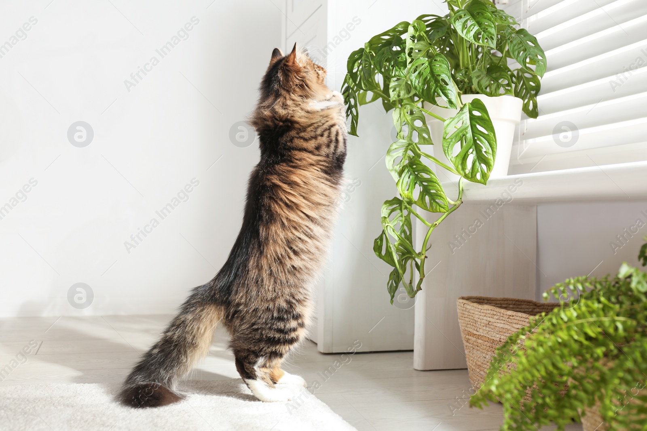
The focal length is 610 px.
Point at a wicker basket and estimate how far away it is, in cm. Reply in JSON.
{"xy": [491, 327], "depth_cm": 105.4}
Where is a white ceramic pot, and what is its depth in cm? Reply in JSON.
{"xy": [500, 120], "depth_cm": 113.4}
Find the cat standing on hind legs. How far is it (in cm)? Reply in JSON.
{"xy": [265, 243], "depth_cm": 107.5}
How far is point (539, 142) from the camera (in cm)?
130.8
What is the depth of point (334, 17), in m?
1.374
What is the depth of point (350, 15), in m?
1.386
